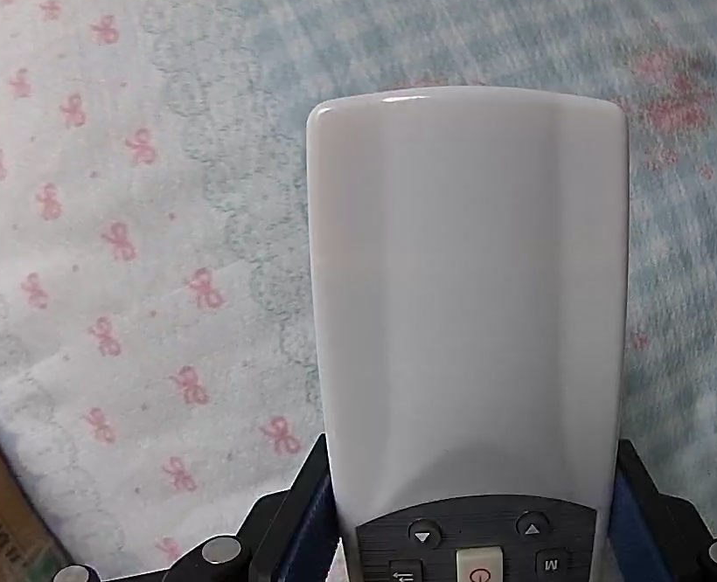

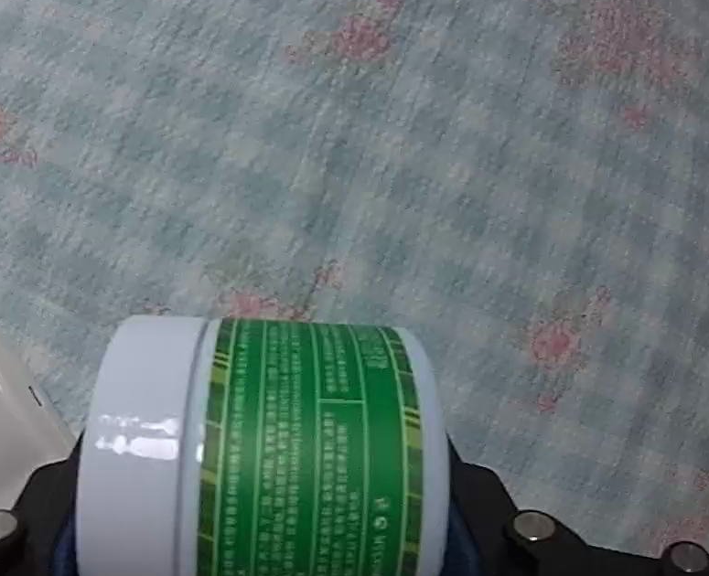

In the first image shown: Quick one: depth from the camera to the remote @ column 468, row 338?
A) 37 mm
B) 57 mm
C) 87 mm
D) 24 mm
C)
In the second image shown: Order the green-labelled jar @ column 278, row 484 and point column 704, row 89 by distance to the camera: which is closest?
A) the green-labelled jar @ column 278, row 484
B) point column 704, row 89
A)
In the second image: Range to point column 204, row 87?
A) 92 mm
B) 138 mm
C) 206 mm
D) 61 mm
B)
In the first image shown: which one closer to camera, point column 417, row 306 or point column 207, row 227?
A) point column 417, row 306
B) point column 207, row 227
A)
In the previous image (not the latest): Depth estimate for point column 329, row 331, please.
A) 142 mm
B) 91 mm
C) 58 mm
B)
